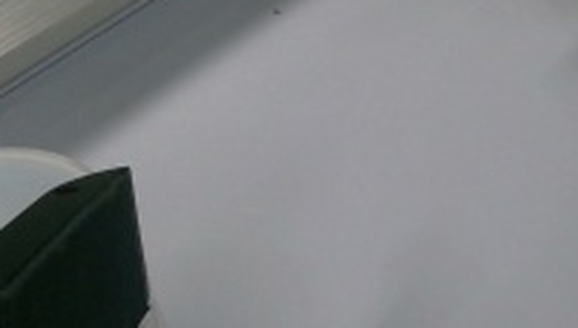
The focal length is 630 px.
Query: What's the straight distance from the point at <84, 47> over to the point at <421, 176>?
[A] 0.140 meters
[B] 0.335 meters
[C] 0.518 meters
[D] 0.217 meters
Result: [A] 0.140 meters
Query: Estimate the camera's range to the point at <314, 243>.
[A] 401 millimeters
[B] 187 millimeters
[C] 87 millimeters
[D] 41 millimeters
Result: [B] 187 millimeters
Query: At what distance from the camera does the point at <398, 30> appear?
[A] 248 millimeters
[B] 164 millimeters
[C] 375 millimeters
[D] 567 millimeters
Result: [A] 248 millimeters
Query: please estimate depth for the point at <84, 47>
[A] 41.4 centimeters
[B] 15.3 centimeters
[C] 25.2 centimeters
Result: [C] 25.2 centimeters
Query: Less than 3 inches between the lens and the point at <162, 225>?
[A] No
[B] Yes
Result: [A] No
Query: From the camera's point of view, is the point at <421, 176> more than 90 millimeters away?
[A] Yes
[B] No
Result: [A] Yes
